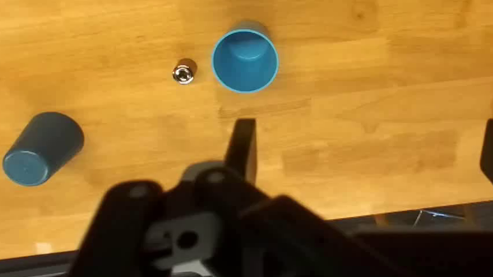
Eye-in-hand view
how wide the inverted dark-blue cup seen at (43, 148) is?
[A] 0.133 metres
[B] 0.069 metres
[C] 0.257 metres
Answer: B
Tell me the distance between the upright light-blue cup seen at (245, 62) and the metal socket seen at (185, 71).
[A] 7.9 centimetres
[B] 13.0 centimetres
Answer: A
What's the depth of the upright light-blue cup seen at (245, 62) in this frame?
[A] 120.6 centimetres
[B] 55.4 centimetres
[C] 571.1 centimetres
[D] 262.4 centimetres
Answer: B
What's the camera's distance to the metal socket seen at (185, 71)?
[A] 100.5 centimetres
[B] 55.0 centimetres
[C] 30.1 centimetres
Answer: B
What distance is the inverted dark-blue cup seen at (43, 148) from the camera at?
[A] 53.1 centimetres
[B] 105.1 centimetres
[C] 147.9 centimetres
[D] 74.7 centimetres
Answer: A
